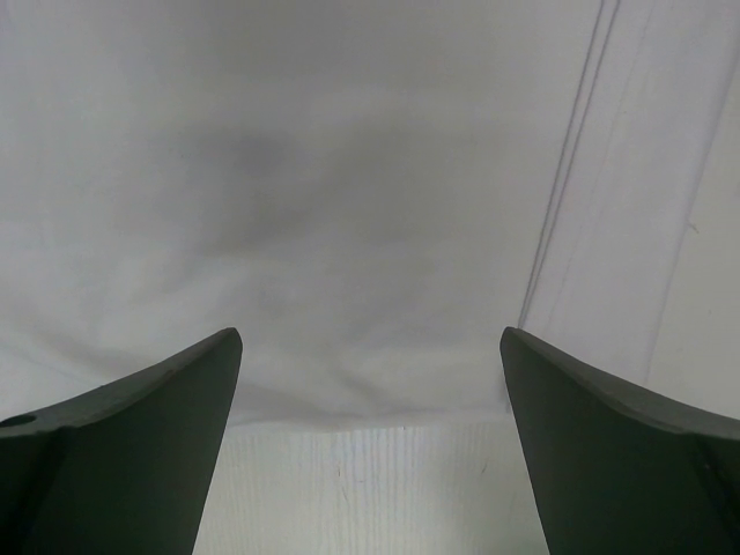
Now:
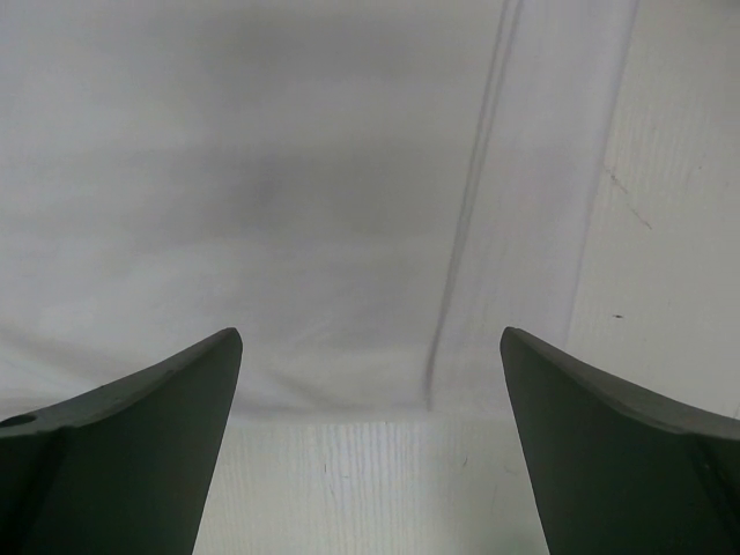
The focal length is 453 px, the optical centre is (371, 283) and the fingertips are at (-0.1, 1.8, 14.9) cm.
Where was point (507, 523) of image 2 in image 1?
[524, 528]
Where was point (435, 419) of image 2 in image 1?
[455, 424]
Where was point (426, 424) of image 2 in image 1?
[445, 430]
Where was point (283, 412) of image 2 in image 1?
[299, 416]
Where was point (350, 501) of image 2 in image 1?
[364, 505]
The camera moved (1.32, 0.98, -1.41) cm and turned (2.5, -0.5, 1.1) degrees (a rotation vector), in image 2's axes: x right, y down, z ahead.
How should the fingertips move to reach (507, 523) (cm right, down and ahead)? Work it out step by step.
Same point in image 1: (524, 528)
Lens distortion: small
Corrected for the turn = (524, 528) rotated by (-2.5, 0.5, -1.1) degrees = (537, 552)
Disparity in x = 537 − 507 = 30 px
Pixels from centre = 537 − 371 = 166 px
Depth = (focal length × move right − pixels from centre × move ahead) / disparity = (453 × 1.32 − 166 × (-1.41)) / 30 = (597.96 − (-234.06)) / 30 = 832.02 / 30 = 27.7 cm
Right of the camera ≈ 8.4 cm
Down from the camera ≈ 14.8 cm
Offset = (right, down, depth) − fingertips = (8.4, 14.8, 27.7) − (-0.1, 1.8, 14.9) = (8.5, 13.0, 12.8) cm
If I closed now, would that point be between the fingertips? no
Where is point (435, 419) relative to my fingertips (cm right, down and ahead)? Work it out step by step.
Same point in image 1: (455, 424)
Lens distortion: small
Corrected for the turn = (455, 424) rotated by (-2.5, 0.5, -1.1) degrees = (463, 445)
Disparity in x = 463 − 435 = 28 px
Pixels from centre = 463 − 371 = 92 px
Depth = (focal length × move right − pixels from centre × move ahead) / disparity = (453 × 1.32 − 92 × (-1.41)) / 28 = (597.96 − (-129.72)) / 28 = 727.68 / 28 = 26.0 cm
Right of the camera = (x − centre x) × depth / focal length = (435 − 371) × 26.0 / 453 = 3.7 cm
Down from the camera = (y − centre y) × depth / focal length = (419 − 283) × 26.0 / 453 = 7.8 cm
Offset = (right, down, depth) − fingertips = (3.7, 7.8, 26.0) − (-0.1, 1.8, 14.9) = (3.8, 6.0, 11.1) cm
If I closed now, would that point be between the fingertips? no
